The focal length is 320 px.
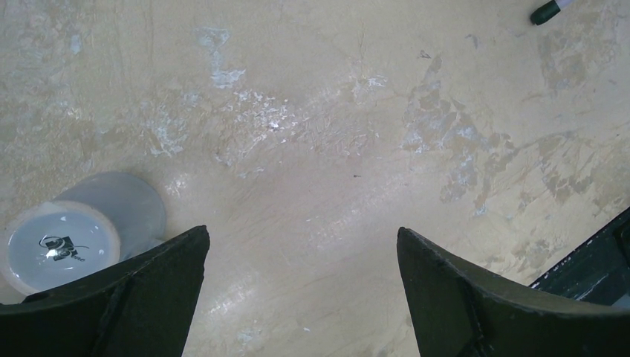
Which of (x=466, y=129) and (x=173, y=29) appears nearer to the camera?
(x=173, y=29)

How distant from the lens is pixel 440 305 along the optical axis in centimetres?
9.6

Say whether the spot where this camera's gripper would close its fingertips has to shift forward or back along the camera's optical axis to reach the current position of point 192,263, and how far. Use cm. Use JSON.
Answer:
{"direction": "back", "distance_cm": 2.3}

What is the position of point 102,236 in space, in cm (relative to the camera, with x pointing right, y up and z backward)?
(-14.2, -3.6, -20.7)

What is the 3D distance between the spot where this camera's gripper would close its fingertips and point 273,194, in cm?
18.6

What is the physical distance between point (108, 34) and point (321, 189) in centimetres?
24.1

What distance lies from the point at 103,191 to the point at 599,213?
0.619 m

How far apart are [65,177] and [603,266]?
685 millimetres

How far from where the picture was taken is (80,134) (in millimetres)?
277

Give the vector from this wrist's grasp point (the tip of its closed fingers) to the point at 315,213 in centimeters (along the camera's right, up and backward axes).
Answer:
(0.3, -1.0, -19.6)

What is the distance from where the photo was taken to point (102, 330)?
7.3 centimetres

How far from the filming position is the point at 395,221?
1.220ft

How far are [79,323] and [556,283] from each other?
55.8cm

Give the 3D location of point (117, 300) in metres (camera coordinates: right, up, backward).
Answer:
(-0.050, -0.030, -0.079)

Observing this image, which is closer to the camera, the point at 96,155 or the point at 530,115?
the point at 96,155

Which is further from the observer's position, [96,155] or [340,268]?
[340,268]

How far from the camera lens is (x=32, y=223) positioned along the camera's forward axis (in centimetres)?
19.5

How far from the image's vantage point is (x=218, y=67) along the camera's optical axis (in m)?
0.303

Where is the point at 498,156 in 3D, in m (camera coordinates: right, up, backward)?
(0.228, 0.031, -0.404)

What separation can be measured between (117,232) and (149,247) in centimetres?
6.8

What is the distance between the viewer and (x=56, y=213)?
198mm

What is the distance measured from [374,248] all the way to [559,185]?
287mm

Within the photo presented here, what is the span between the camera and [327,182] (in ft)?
1.130

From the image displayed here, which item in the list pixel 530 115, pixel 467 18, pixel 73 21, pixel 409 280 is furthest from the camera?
pixel 530 115

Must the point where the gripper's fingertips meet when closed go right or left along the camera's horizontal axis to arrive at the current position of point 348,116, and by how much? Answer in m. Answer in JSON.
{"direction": "right", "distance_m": 0.039}

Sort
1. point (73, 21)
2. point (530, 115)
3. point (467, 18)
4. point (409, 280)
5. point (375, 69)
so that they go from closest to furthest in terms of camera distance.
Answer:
1. point (409, 280)
2. point (73, 21)
3. point (375, 69)
4. point (467, 18)
5. point (530, 115)

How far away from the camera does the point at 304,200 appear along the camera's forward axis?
33.9 cm
